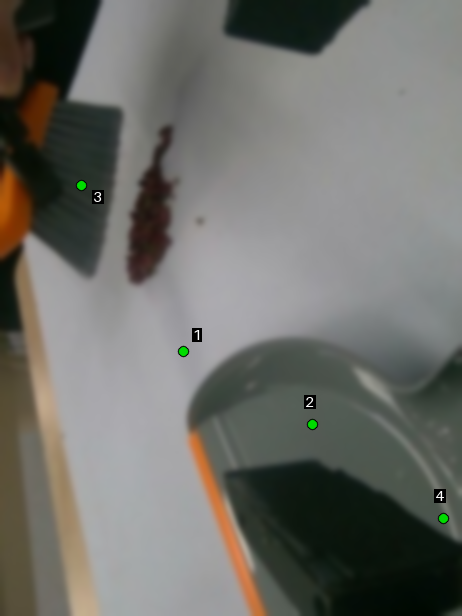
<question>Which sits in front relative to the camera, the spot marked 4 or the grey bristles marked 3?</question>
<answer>the spot marked 4</answer>
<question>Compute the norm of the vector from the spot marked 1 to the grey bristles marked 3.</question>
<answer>14.4 cm</answer>
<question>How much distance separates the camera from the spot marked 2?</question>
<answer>20.4 cm</answer>
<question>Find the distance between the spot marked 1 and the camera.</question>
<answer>29.4 cm</answer>
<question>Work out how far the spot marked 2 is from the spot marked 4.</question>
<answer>6.7 cm</answer>
